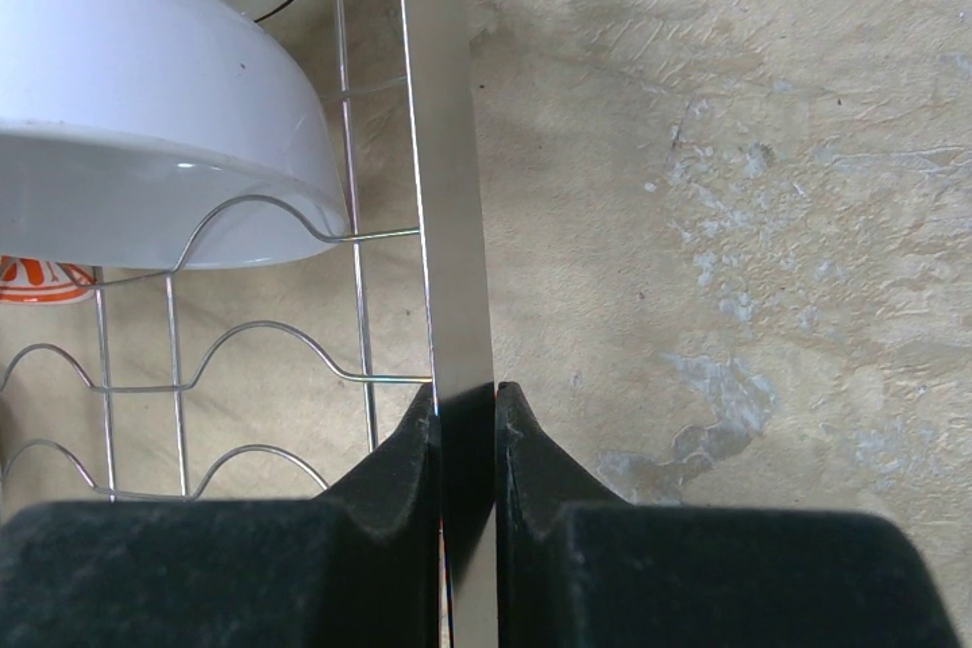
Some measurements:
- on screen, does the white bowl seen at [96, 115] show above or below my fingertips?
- The white bowl seen at [96, 115] appears above the fingertips in the image.
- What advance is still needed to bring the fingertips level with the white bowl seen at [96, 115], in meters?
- That'd be 0.015 meters.
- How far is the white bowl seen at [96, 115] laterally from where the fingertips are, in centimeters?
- It comes to 6.7 centimeters left.
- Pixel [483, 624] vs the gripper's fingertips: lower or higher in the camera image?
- In the camera image, pixel [483, 624] appears lower than the gripper's fingertips.
